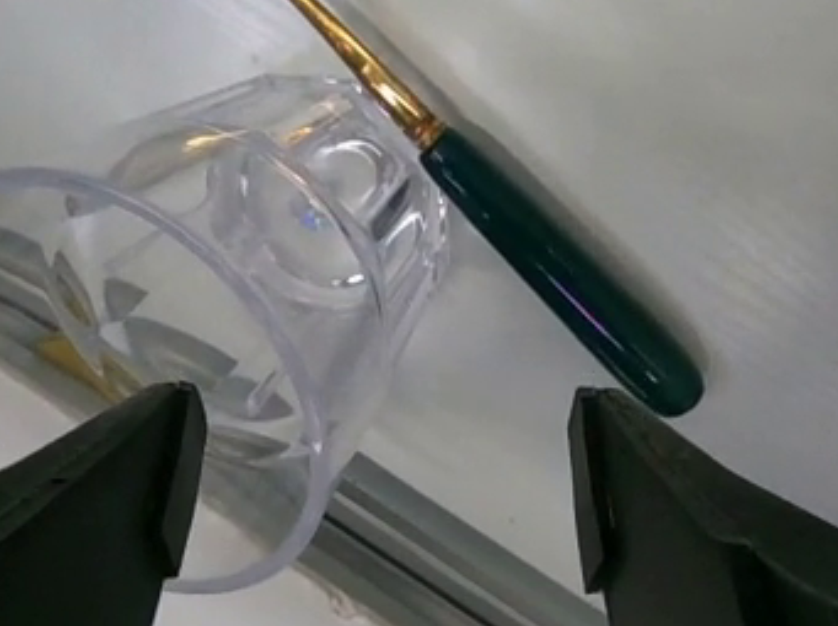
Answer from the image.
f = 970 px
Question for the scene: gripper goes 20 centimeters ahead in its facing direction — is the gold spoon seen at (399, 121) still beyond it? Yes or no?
No
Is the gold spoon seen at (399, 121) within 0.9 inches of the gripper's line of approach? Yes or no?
Yes
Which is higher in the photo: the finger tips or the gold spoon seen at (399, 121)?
The gold spoon seen at (399, 121)
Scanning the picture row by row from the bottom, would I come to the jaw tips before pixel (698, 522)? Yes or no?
No
